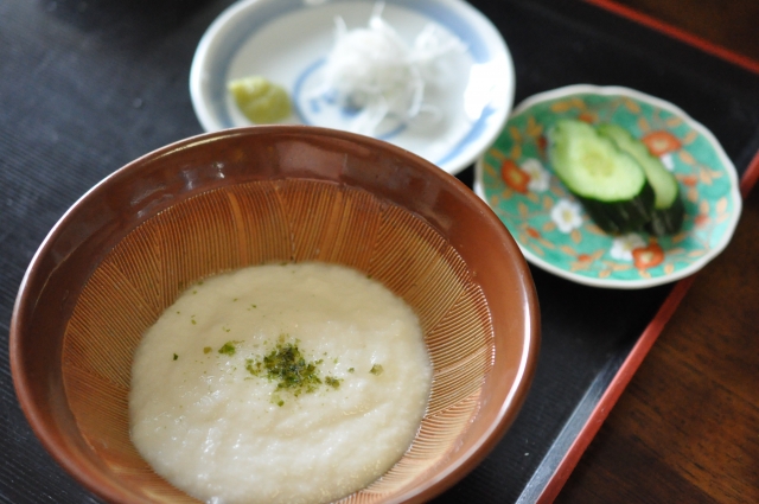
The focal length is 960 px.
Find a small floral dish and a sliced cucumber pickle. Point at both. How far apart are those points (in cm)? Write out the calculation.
Small floral dish: pixel (566, 217), depth ≈ 37.0 cm
Sliced cucumber pickle: pixel (600, 177), depth ≈ 36.4 cm
Difference in the image plane ≈ 1.9 cm
Depth difference = 37.0 - 36.4 = 0.6 cm
Distance = √(difference in the image plane² + depth difference²) = √(1.9² + 0.6²) = 2.0 cm
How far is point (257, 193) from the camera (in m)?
0.306
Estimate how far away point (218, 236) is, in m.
0.309
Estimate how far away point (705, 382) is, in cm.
31.5
